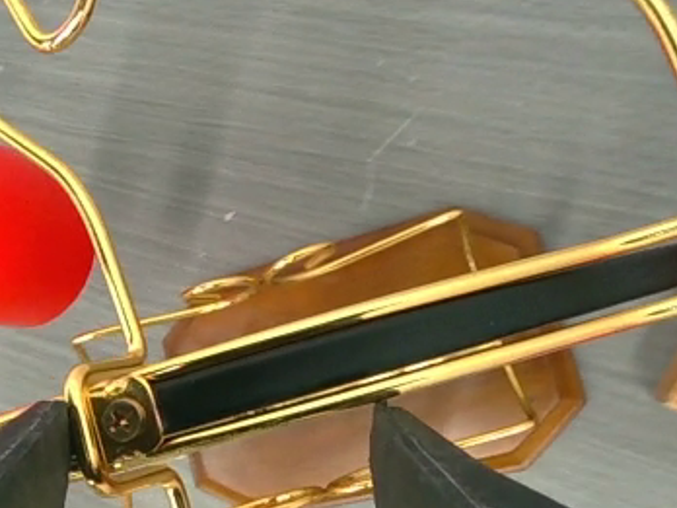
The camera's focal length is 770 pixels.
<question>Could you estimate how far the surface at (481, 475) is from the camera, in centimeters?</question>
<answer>10.5 centimetres</answer>
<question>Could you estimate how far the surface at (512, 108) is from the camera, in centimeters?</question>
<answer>41.9 centimetres</answer>
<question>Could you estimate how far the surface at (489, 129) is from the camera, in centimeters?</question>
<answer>42.1 centimetres</answer>
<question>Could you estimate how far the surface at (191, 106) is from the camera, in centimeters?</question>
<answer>46.5 centimetres</answer>
